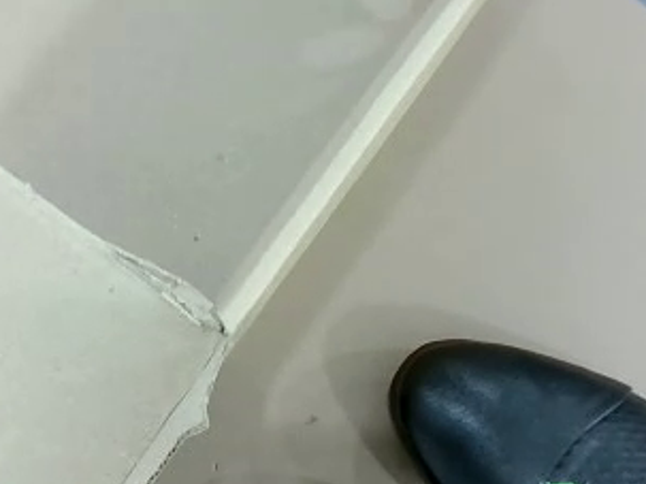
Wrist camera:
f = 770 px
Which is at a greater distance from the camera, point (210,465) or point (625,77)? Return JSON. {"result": "point (625,77)"}
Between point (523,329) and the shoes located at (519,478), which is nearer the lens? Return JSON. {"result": "shoes located at (519,478)"}
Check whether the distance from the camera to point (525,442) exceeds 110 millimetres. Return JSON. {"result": true}
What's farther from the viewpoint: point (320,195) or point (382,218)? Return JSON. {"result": "point (382,218)"}
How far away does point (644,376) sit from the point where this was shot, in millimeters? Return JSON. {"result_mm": 314}
